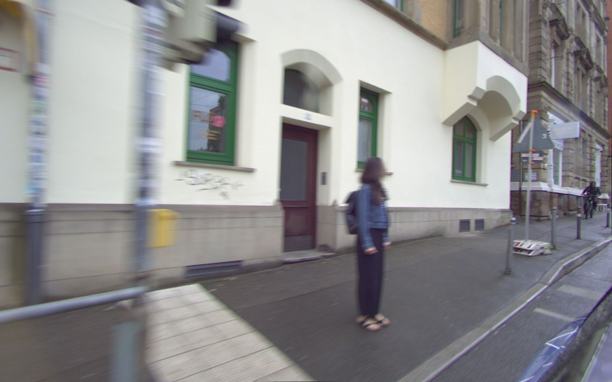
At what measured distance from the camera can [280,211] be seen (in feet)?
16.5

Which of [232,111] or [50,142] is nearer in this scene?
[50,142]

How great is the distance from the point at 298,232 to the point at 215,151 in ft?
7.09

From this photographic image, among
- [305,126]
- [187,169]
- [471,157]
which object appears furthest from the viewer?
[471,157]

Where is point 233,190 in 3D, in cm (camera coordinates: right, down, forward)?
(-100, 4, 463)

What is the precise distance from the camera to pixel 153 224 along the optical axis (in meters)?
3.88

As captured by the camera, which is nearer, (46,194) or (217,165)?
(46,194)

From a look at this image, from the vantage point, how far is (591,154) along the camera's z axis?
18.5m

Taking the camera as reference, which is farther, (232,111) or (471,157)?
(471,157)

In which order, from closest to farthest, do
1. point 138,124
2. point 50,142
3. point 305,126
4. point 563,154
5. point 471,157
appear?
point 50,142 < point 138,124 < point 305,126 < point 471,157 < point 563,154

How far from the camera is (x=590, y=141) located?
18.6 meters

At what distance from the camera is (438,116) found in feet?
26.7

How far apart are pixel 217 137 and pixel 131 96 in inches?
50.5

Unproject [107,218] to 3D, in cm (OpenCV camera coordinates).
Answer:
(-220, 34, 357)

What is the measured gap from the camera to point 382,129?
7.04 metres

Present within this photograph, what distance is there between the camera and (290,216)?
5832mm

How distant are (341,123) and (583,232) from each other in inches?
368

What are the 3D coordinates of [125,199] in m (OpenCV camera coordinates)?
(-2.11, 0.14, 3.78)

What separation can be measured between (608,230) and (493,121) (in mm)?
5636

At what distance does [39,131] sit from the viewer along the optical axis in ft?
10.5

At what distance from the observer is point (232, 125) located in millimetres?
4928

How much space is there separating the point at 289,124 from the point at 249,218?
2008 mm

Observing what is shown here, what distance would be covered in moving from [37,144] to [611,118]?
30.8m
